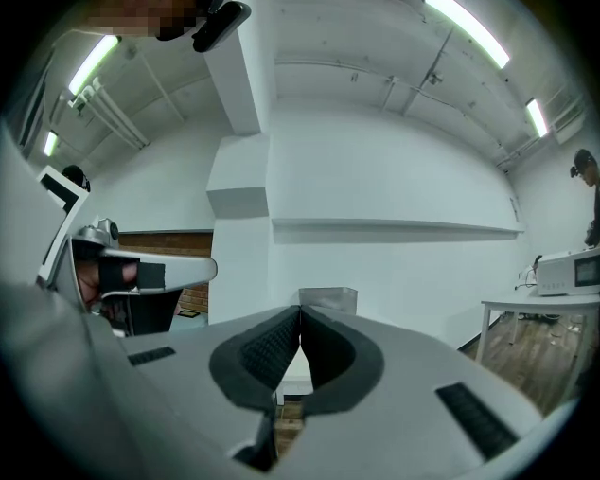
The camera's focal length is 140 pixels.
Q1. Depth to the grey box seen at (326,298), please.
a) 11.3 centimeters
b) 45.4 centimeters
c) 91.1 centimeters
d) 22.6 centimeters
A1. c) 91.1 centimeters

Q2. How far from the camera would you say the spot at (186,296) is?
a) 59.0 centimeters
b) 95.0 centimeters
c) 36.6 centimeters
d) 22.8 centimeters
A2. b) 95.0 centimeters

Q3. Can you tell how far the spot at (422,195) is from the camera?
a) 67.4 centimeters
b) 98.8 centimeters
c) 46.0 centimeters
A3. b) 98.8 centimeters

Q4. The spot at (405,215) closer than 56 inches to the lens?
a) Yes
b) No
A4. a) Yes

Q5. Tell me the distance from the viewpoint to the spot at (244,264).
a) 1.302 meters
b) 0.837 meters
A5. b) 0.837 meters

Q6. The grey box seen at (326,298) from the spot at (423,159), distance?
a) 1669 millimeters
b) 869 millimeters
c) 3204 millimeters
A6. a) 1669 millimeters

